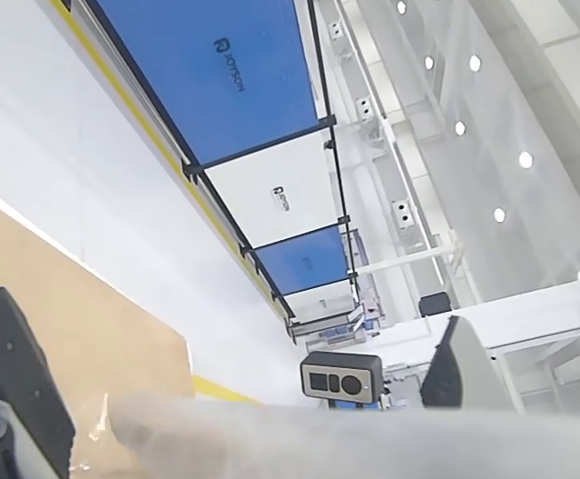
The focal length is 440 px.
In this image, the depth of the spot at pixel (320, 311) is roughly 227.3 in.
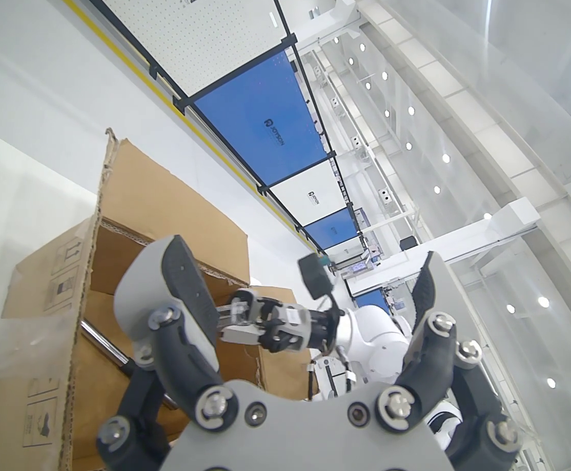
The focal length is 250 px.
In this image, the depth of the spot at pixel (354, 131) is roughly 287.1 in.
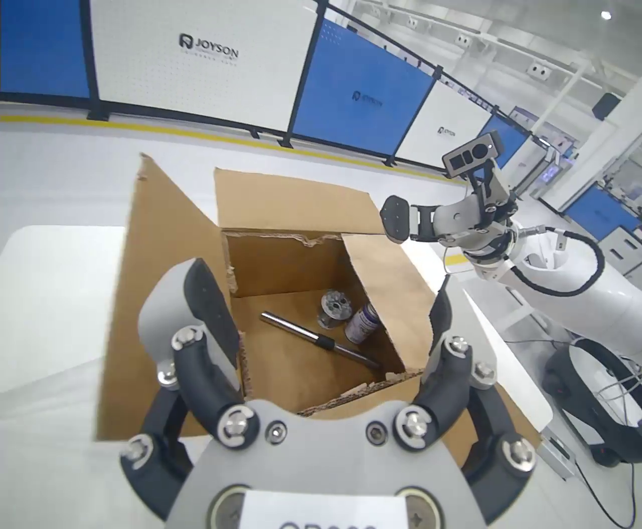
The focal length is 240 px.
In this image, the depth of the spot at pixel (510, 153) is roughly 148.4 in.
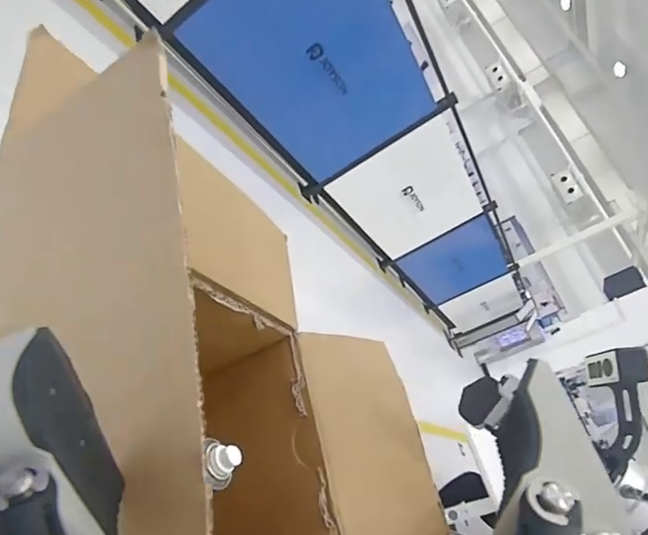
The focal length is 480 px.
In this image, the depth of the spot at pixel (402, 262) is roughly 175.0 in.
